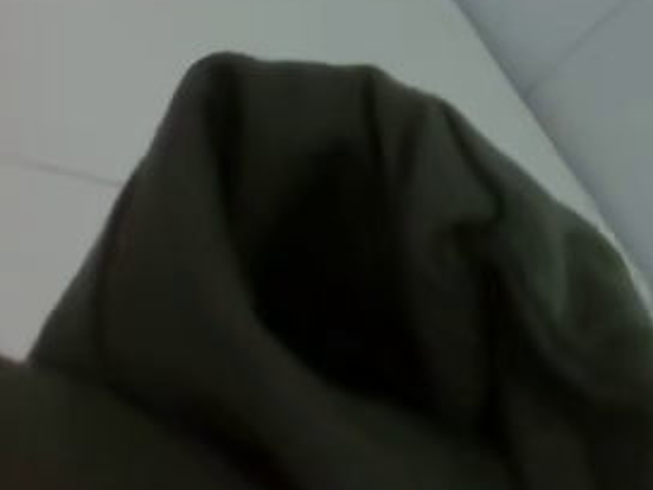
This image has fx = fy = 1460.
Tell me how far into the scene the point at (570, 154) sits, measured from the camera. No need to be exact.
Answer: Approx. 103 cm.
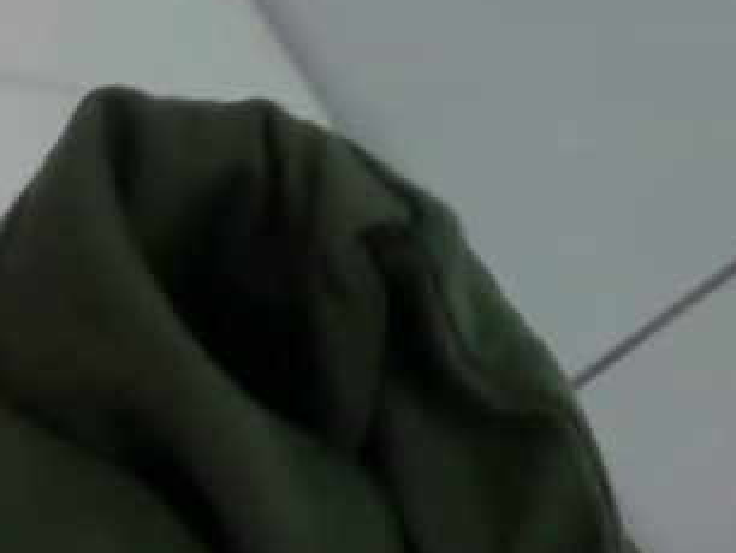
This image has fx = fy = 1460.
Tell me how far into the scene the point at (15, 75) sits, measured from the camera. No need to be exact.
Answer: Approx. 55 cm.
